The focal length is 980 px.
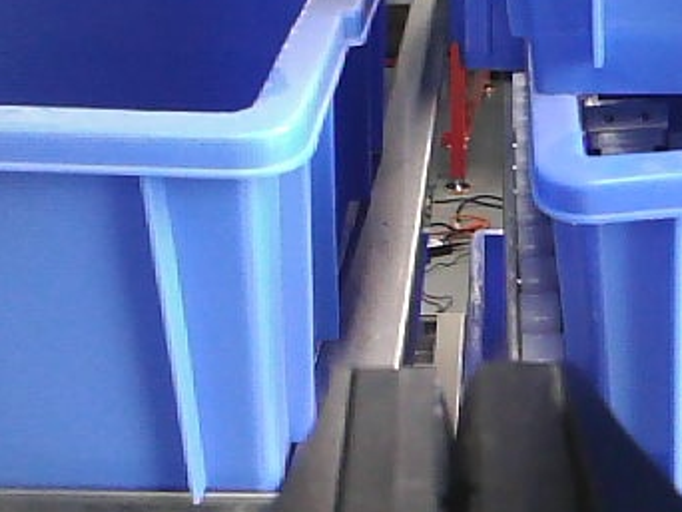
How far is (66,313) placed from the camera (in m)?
0.34

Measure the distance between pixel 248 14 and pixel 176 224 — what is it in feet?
1.04

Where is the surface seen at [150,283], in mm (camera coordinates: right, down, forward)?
(-60, 8, 325)

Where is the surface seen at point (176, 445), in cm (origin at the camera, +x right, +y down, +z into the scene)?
(-5.7, 6.5, 36.2)

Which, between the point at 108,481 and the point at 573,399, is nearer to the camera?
the point at 573,399

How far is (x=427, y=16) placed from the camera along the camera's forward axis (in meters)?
0.85

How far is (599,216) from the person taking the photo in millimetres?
301

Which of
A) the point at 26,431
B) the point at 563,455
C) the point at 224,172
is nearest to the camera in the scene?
the point at 563,455

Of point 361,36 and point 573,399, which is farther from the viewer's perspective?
point 361,36

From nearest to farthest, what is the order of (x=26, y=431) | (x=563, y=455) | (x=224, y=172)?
(x=563, y=455) < (x=224, y=172) < (x=26, y=431)

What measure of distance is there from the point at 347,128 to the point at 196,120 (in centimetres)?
17.9

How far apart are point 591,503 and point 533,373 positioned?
0.03 metres

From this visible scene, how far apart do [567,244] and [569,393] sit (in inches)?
9.52

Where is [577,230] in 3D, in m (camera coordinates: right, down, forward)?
(0.078, -0.008, 0.323)

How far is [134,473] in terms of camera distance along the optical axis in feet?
1.22

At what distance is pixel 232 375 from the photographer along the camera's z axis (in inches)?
13.45

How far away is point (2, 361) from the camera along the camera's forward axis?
0.35m

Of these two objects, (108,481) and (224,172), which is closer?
(224,172)

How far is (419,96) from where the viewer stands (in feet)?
2.29

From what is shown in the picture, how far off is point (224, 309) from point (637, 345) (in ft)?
0.45

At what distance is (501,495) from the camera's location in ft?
0.29

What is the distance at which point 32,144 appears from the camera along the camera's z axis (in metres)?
0.29

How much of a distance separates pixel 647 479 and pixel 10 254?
273 mm
